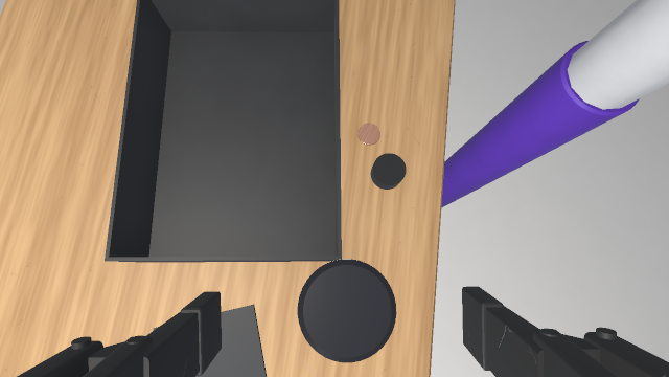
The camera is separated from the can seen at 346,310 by 9.4 inches.
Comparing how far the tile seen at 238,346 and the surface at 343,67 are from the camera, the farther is the surface at 343,67.
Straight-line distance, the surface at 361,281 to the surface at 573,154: 50.7 inches.
